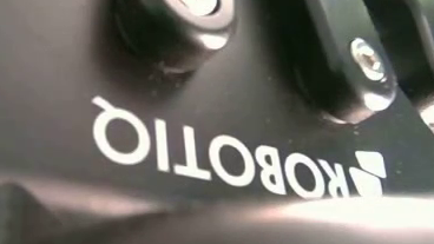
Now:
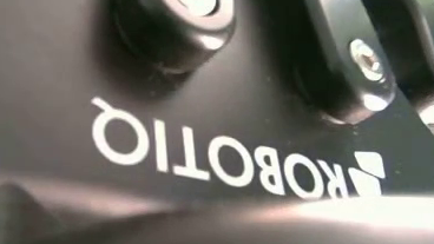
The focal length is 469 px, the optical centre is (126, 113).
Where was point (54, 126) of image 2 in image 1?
moved
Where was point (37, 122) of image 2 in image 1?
moved
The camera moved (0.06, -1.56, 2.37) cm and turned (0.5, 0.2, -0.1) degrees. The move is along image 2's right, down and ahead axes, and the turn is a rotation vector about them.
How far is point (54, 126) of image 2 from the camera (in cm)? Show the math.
Same point in image 1: it moved, so can't triangulate
Depth by eye ≈ 6.3 cm
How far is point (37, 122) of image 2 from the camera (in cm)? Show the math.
Same point in image 1: it moved, so can't triangulate
Depth by eye ≈ 6.2 cm
